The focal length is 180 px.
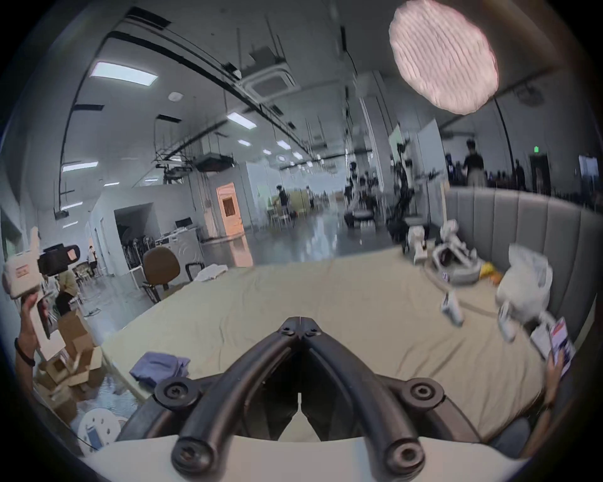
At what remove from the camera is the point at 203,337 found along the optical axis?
0.583m

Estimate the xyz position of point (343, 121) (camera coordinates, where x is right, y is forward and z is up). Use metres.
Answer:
(1.832, 6.495, 5.187)

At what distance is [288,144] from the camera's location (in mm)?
6986

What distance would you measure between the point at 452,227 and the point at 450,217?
189 millimetres

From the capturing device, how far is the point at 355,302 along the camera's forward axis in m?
0.672

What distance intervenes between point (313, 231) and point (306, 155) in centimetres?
410.7

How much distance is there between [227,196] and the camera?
750.0cm

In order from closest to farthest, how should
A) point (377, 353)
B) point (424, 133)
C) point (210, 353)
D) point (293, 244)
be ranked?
point (377, 353), point (210, 353), point (424, 133), point (293, 244)

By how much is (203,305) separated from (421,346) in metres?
1.018

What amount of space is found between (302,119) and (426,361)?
340.64 inches

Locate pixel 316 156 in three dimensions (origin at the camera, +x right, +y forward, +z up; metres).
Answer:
(0.645, 7.302, 3.769)

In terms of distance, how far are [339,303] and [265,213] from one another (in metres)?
7.172

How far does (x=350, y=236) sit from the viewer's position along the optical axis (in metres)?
3.662

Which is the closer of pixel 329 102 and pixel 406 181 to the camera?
pixel 406 181

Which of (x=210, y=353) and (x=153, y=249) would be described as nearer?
(x=210, y=353)

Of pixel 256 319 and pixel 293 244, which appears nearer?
pixel 256 319

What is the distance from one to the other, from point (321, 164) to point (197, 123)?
548.7cm

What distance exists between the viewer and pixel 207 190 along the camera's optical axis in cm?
730.6

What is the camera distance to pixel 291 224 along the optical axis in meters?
6.410

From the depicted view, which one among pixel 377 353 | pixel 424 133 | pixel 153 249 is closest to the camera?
pixel 377 353

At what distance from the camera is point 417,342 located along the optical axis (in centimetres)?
38.8

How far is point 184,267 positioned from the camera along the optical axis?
2.414m

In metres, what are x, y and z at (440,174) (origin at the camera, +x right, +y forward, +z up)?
(2.114, 2.043, 1.023)
